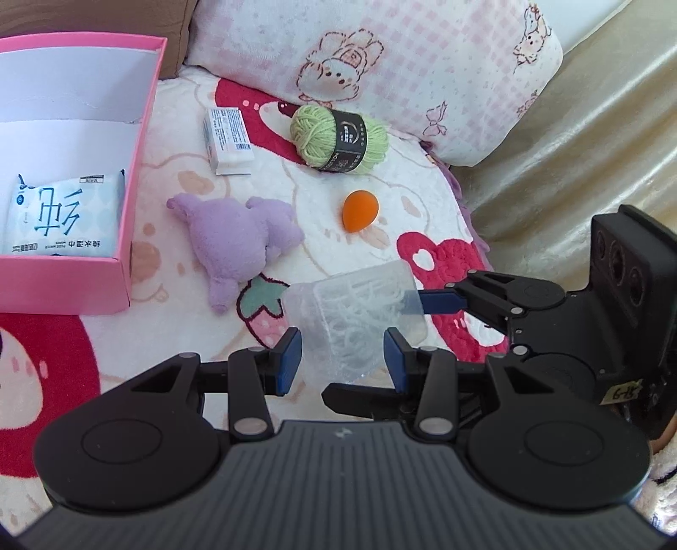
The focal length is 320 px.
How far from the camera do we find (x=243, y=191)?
0.302 metres

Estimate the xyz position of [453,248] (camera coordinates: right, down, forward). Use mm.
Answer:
(166, -19, 449)

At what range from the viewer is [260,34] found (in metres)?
0.295

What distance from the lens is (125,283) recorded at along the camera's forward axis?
0.493ft

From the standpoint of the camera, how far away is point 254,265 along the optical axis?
0.831 feet

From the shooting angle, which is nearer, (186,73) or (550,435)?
(550,435)

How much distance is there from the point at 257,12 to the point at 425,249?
371mm

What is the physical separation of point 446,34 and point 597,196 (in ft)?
1.626

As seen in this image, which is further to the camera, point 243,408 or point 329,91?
point 329,91

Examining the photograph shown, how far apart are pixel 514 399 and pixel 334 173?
1.173ft

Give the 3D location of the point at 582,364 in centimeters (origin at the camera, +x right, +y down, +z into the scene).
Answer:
(11.8, 5.1, 11.5)

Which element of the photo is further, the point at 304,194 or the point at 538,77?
the point at 538,77

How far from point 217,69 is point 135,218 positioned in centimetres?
23.0

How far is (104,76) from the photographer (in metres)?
0.187

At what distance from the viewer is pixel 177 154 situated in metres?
0.275

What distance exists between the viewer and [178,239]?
0.813ft

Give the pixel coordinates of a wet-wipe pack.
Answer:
(59, 216)

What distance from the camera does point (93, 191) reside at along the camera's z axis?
0.619 feet
